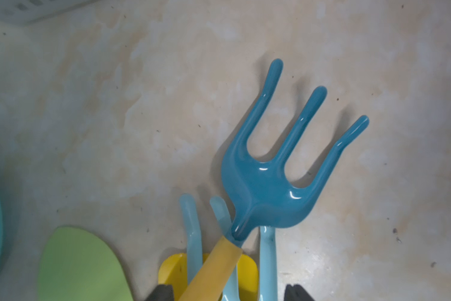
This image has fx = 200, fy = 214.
To aim the arm at the white basket at (x=18, y=4), jog it 12 cm left and 12 cm up.
The remaining forward travel before the fingers are even with the white basket at (x=18, y=4) is 9 cm.
